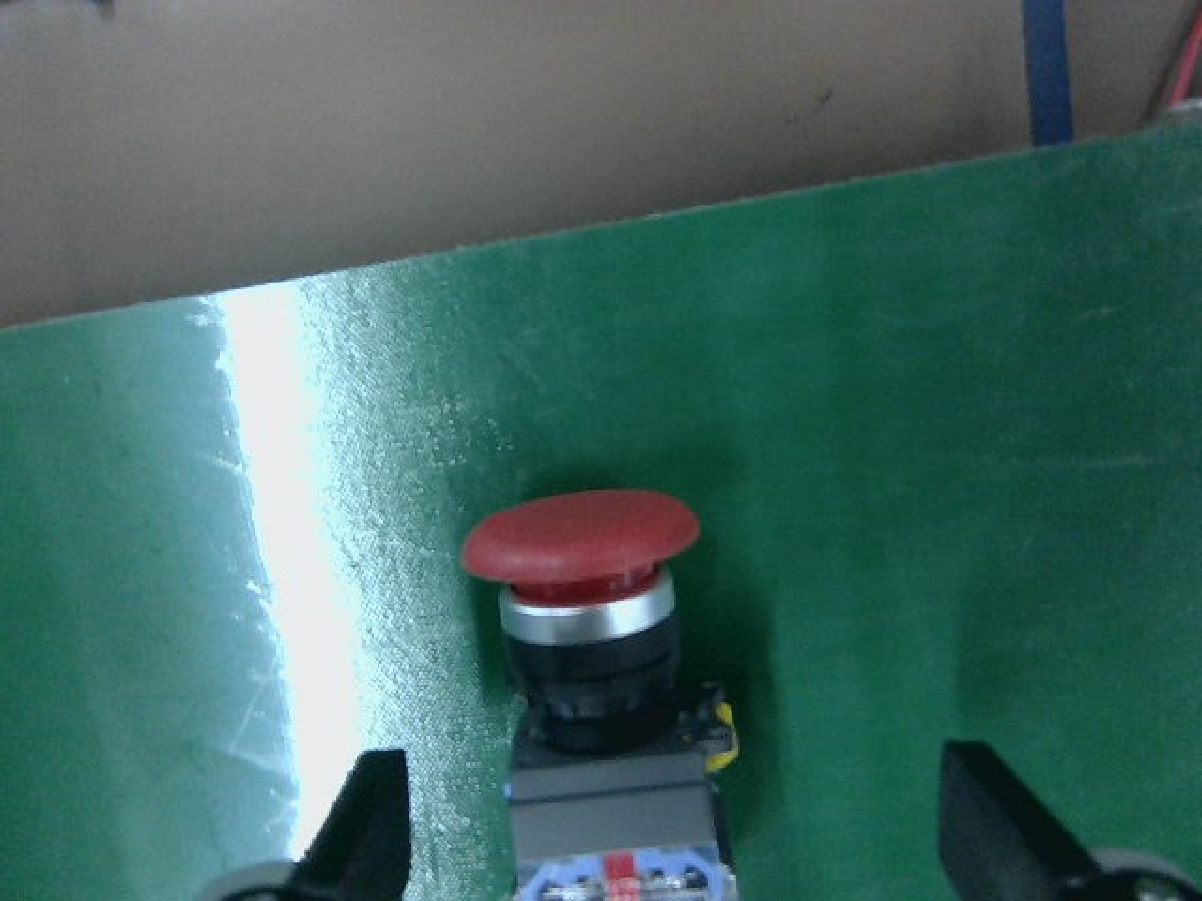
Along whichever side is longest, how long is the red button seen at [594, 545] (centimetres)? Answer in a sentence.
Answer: It's 4.0cm long.
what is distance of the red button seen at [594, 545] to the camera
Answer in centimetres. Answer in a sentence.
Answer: I'd say 14.3cm.
